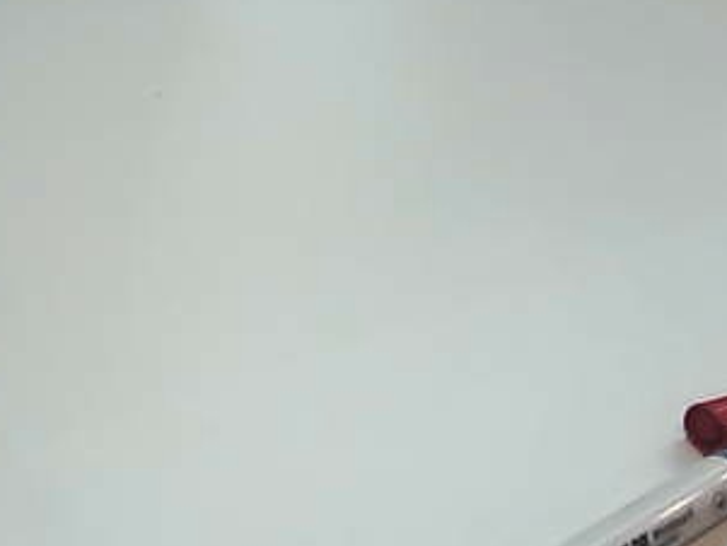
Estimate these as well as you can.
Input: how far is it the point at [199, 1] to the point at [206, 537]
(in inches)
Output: 14 inches.
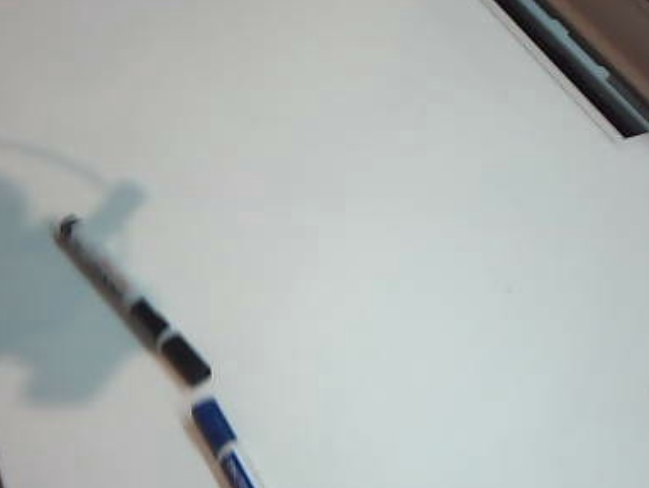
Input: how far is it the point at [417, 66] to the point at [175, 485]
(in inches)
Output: 18 inches.
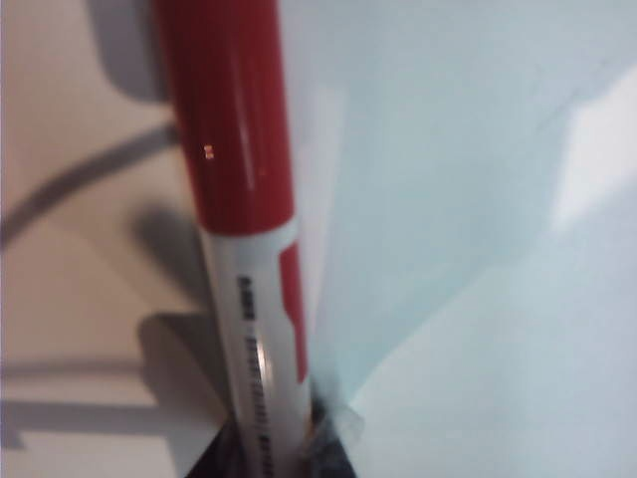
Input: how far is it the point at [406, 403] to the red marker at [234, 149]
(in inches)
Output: 3 inches.
